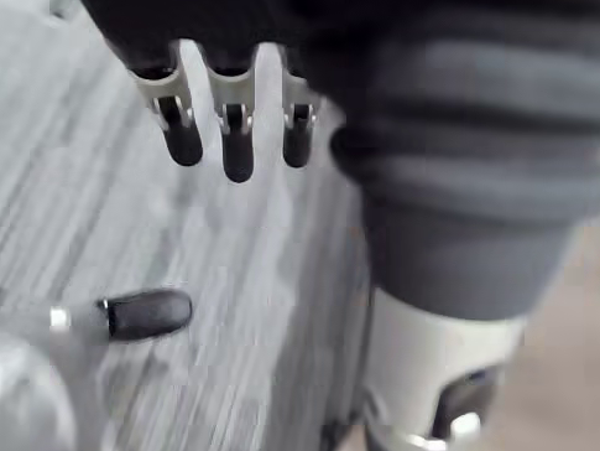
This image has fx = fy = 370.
From the camera's point of view, is the spot at pixel (x=474, y=380) more than 4 cm away? Return a boolean.
Answer:
True
Work out how far the spot at pixel (x=170, y=190) is from the camera's viewpoint. [centimeters] No need to be exact.
Answer:
64
From where the camera is, is the spot at pixel (x=168, y=82) the more distant one compared to the spot at pixel (x=142, y=36)? Return a boolean.
Answer:
True
Work out how far the spot at pixel (x=424, y=48) is from the camera's viewpoint. [centimeters] No need to be exact.
Answer:
5
Guess how far the spot at pixel (x=478, y=144) is from the lens. [centimeters] No need to be exact.
Answer:
5
